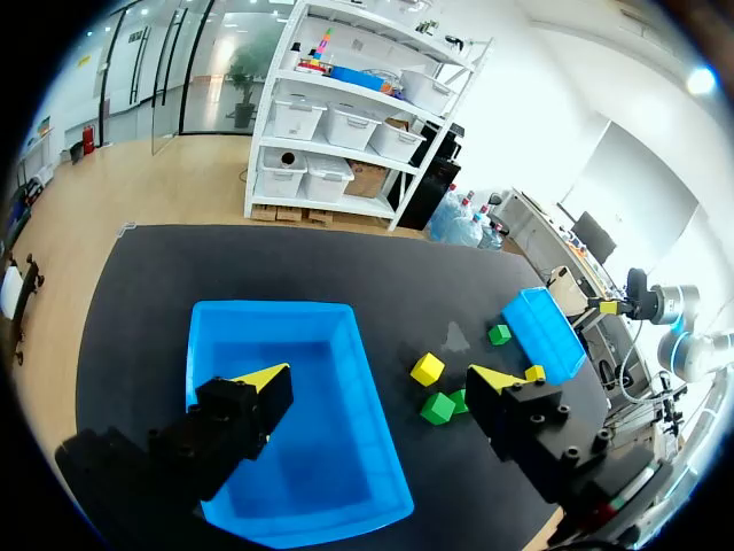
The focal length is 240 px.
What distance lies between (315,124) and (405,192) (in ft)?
2.791

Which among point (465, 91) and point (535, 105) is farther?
point (535, 105)

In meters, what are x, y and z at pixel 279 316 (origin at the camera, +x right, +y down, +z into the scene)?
(-0.102, 0.037, 0.233)

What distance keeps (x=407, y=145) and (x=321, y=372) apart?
1.512m

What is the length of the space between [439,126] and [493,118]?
105.6 centimetres

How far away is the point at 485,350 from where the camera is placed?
0.402 metres

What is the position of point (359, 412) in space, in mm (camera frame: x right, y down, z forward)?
(-19, 135, 220)

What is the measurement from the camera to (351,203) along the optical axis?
5.429 ft

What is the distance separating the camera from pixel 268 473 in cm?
16.4

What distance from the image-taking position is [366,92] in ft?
3.403

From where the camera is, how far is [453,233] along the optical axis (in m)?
1.785

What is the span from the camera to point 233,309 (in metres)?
0.205

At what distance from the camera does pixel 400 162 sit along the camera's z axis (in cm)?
148.0

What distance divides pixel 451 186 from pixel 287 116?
4.861ft

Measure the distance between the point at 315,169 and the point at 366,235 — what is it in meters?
1.114

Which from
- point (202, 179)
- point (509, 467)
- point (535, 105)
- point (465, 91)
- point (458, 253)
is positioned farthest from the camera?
point (535, 105)

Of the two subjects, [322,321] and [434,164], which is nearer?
[322,321]

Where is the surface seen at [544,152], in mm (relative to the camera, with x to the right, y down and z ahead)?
(2068, -1599, 2159)

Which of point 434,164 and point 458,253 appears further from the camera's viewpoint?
point 434,164

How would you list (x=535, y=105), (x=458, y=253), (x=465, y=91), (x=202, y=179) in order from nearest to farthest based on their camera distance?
(x=458, y=253) → (x=465, y=91) → (x=202, y=179) → (x=535, y=105)

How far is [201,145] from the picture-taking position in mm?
1747

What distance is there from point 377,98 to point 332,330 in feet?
4.437

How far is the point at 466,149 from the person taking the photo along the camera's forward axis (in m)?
2.040
